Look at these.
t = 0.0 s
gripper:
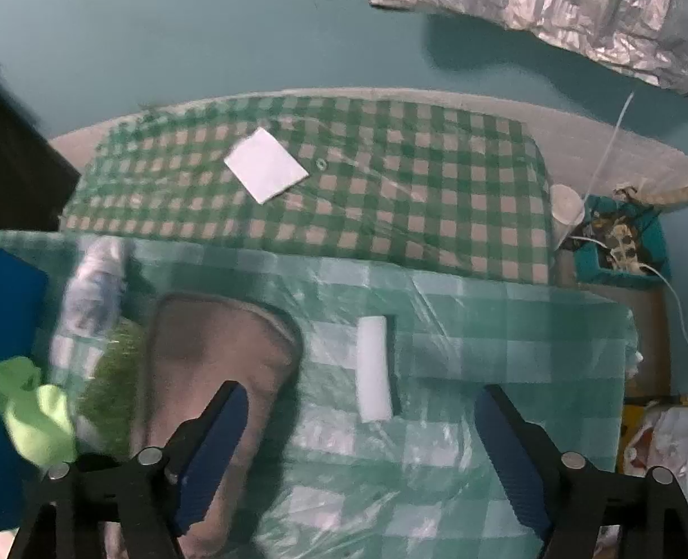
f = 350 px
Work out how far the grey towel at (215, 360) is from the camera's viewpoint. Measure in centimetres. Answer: 20.8 centimeters.
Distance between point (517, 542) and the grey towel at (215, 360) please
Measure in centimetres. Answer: 24.9 centimeters.
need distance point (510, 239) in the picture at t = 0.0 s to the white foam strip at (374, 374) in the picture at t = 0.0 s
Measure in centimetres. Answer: 50.0 centimeters.
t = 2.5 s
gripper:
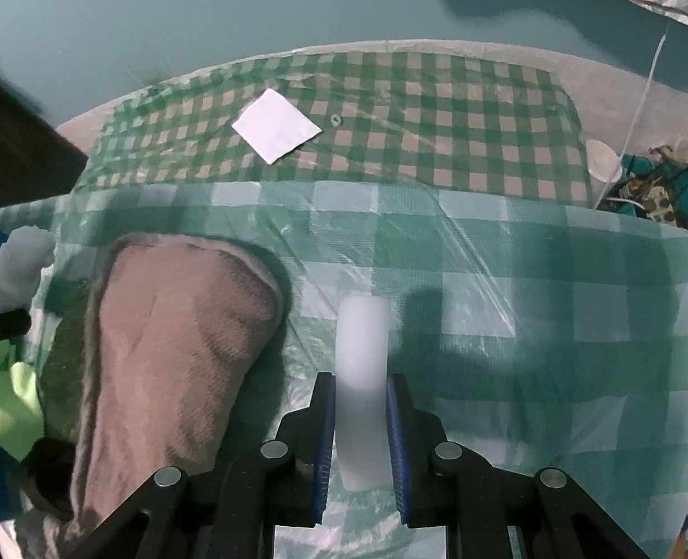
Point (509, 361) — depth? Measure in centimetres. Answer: 14.6 centimeters.
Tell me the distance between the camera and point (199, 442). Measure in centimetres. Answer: 12.6 centimeters.
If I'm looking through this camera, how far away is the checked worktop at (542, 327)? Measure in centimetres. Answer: 14.6 centimeters.
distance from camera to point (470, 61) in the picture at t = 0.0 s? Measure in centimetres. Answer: 57.3 centimeters.
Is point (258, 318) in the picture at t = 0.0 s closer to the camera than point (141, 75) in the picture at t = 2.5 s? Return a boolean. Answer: True
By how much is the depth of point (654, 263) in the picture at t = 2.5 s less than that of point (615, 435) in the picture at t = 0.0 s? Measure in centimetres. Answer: 4.6 centimeters.
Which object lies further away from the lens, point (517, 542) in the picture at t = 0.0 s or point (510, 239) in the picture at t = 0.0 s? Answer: Point (510, 239) in the picture at t = 0.0 s.
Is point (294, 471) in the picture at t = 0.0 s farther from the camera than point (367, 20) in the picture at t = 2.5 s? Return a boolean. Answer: False
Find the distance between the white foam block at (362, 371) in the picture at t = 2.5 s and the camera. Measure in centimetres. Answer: 11.5 centimeters.
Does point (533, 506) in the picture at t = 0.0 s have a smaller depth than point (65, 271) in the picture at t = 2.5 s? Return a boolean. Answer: True
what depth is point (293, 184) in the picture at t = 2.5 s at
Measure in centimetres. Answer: 19.4 centimeters.
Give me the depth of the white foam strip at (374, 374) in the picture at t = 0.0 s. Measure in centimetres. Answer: 21.8 centimeters.
